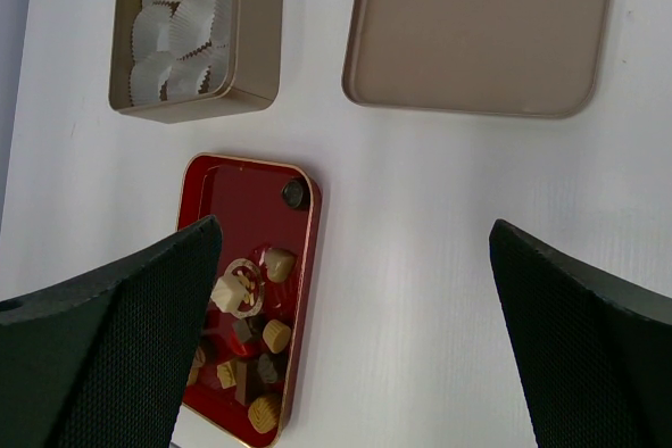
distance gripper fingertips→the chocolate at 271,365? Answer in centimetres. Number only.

26.7

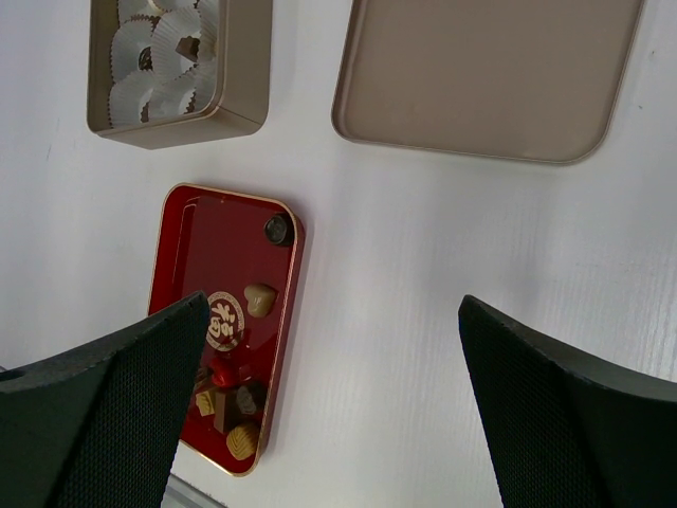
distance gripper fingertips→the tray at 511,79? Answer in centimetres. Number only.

20.8

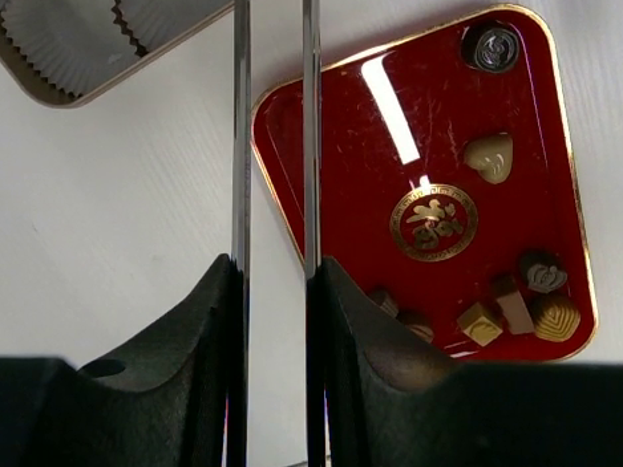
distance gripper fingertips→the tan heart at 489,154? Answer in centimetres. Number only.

19.6

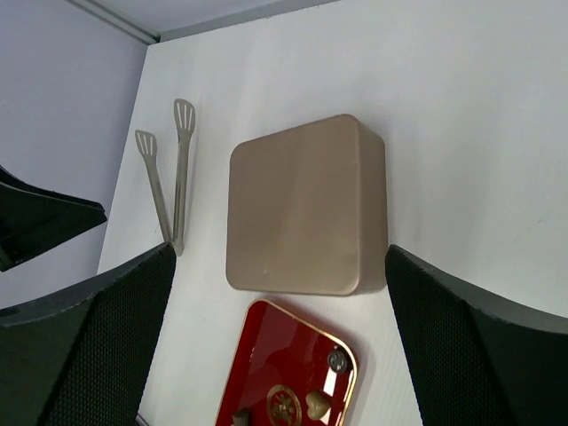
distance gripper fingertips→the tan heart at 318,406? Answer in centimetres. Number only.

30.9

